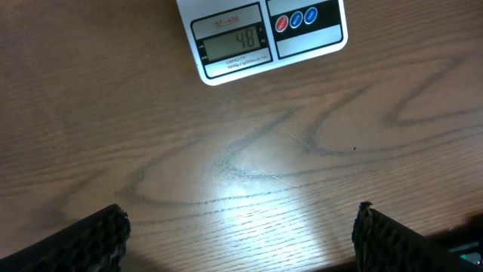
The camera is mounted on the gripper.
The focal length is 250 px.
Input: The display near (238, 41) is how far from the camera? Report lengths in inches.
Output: Approx. 9 in.
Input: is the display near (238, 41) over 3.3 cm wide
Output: No.
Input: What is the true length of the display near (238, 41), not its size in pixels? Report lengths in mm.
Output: Approx. 51 mm.
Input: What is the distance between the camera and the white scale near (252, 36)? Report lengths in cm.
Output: Approx. 23 cm.
